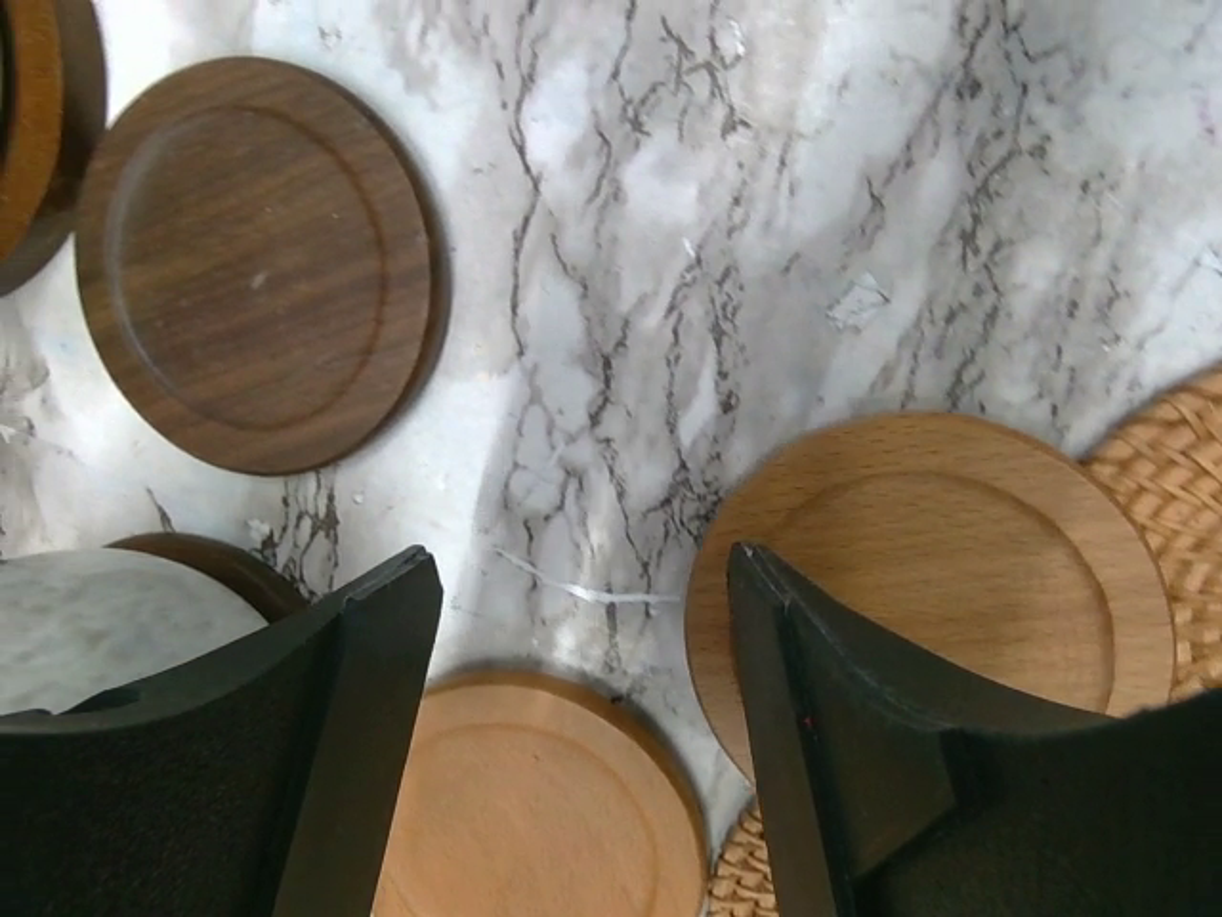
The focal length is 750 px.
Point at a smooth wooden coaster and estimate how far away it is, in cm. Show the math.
Location: (256, 272)
Opposite edges: (214, 62), (296, 471)
Size in pixels = sqrt((296 - 214)^2 + (471 - 62)^2) = 417 px
Real size ≈ 8.8 cm
Depth = focal length * real size / size in pixels = 750 * 8.8 / 417 = 15.8 cm
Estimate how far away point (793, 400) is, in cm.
15.3
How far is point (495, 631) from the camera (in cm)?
17.5
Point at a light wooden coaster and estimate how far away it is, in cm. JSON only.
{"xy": [541, 803], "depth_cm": 17.4}
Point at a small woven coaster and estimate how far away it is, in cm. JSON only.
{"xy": [1159, 463], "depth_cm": 13.8}
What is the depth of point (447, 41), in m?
0.15
